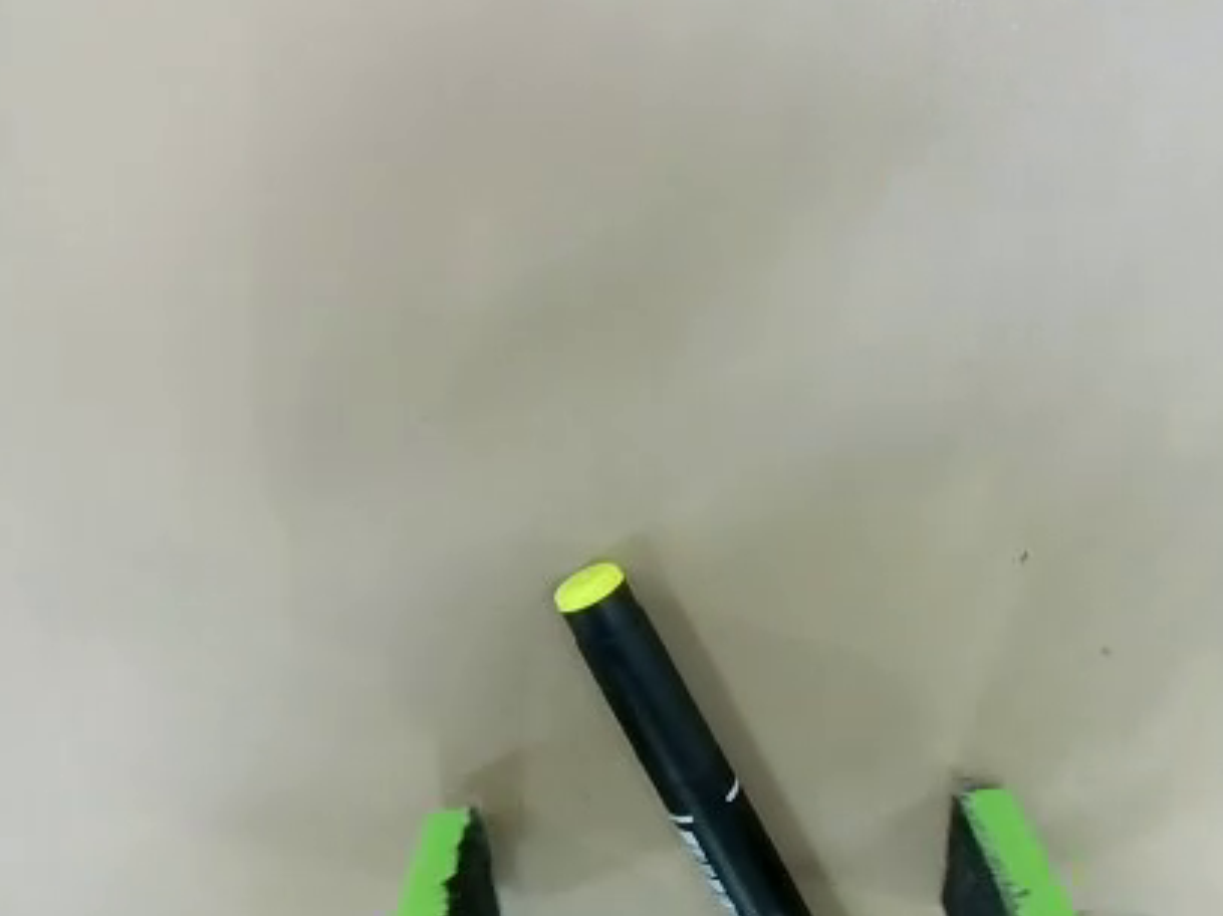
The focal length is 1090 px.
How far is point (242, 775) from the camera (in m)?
0.156
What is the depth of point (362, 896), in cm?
16.2
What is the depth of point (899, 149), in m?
0.119
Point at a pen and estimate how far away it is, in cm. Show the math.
Location: (721, 878)
Opposite edges: (724, 904), (787, 869)
Apparent size = sqrt((787 - 724)**2 + (904 - 869)**2) = 72 px
Actual size ~ 1.0 cm
Distance = focal length * actual size / apparent size = 1090 * 1.0 / 72 = 15.1 cm
